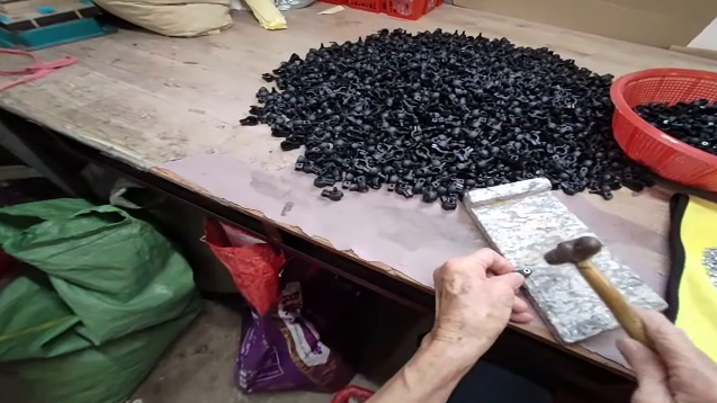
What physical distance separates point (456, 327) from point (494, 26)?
0.90m

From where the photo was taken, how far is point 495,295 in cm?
26.3

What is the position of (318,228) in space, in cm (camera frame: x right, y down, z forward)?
(-4.2, 3.9, 39.3)

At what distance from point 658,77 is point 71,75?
0.94m

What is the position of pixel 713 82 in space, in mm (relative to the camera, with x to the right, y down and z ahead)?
(538, -239, 476)

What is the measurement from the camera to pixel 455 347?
9.62 inches

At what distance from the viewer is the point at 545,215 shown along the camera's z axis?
1.256ft

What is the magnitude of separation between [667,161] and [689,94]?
238mm

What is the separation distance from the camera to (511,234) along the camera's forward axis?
0.36 metres

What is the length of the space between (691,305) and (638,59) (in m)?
0.76

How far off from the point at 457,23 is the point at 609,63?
0.36m

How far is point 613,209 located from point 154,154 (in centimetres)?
58.9

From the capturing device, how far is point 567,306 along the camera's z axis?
0.31m

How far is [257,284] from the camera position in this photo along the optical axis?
560mm

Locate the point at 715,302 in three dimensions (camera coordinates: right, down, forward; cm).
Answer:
(33.7, 12.6, 30.7)

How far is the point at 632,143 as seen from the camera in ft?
1.37

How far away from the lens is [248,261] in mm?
537

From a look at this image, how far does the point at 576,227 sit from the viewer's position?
1.199 ft
